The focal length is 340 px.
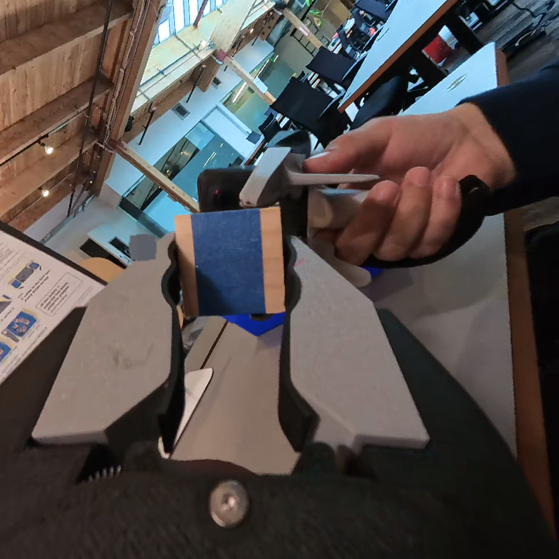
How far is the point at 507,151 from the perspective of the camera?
241mm

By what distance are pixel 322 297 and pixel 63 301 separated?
610mm

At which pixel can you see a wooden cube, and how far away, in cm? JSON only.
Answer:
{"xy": [230, 266], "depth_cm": 12.1}

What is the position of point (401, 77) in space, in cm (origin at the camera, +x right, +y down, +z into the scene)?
(76.5, -130.5, 226.6)

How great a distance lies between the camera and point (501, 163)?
24.0 centimetres

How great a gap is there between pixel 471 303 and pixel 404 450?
0.277m

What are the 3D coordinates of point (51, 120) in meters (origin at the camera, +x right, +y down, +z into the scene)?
(-3.151, -2.189, 4.183)

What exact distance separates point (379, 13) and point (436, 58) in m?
0.921

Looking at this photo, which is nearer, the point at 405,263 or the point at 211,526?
the point at 211,526

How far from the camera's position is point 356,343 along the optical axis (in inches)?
3.39

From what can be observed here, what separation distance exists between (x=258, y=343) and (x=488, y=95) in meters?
0.446

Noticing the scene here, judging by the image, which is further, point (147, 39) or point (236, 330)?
point (147, 39)

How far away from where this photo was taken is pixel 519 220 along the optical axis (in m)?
0.358

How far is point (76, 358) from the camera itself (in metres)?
0.072

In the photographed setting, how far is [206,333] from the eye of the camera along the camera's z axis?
881 mm

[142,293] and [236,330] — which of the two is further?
[236,330]

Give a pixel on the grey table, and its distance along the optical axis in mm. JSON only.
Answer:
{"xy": [449, 336], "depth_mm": 302}

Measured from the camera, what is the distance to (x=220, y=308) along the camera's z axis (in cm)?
12.4

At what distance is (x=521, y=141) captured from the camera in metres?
0.240
